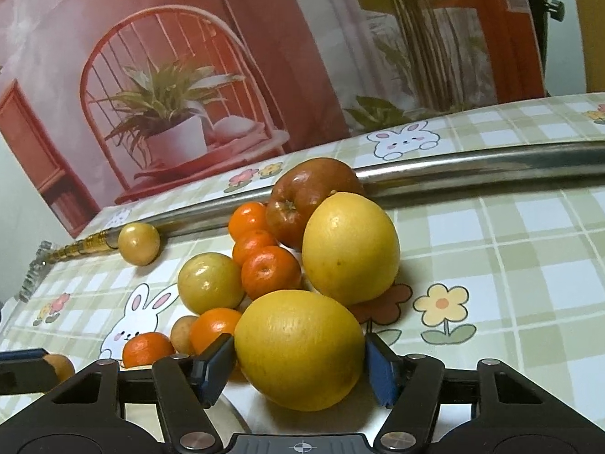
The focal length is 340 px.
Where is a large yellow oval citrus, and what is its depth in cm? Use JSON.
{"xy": [300, 346], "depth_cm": 11.8}
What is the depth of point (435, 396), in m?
0.072
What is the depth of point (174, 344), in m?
0.205
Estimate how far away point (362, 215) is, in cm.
17.4
